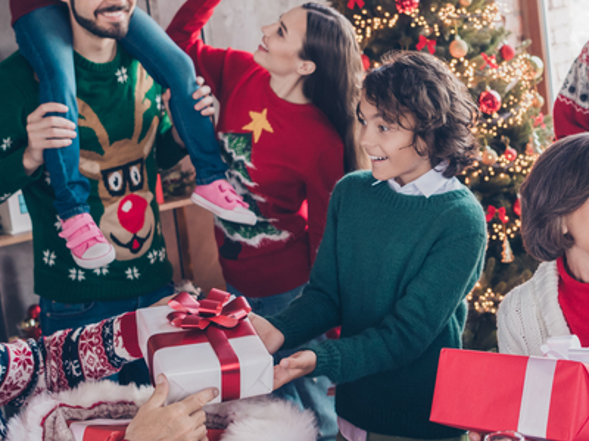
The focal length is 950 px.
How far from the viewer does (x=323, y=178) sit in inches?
104

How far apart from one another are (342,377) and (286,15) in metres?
1.08

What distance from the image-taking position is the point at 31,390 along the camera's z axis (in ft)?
6.49

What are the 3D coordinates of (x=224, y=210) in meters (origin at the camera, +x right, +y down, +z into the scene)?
(-0.19, -0.03, 2.66)

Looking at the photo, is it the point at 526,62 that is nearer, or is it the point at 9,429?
the point at 9,429

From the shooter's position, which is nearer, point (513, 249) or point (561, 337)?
point (561, 337)

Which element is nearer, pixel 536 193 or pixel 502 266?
pixel 536 193

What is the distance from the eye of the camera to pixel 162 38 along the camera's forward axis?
264 centimetres

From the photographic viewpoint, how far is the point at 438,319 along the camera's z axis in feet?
6.87

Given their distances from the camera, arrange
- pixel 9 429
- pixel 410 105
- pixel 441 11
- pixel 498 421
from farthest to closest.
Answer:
pixel 441 11 → pixel 410 105 → pixel 9 429 → pixel 498 421

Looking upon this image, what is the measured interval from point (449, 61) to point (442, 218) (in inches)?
72.9

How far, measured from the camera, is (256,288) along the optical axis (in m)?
2.70

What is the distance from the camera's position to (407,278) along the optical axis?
214 cm

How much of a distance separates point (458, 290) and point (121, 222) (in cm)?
94

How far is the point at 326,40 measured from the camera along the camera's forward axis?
2601 millimetres

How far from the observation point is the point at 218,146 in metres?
2.71

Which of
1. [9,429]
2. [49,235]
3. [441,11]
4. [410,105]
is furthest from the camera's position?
[441,11]

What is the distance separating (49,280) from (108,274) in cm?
16

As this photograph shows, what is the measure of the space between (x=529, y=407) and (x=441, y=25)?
2.67 metres

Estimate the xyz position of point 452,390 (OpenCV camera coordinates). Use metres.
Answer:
(0.25, 0.27, 1.50)

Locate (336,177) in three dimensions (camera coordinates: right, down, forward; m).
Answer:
(0.12, -0.12, 2.64)

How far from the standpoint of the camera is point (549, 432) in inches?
55.5

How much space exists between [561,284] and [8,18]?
2.79 meters
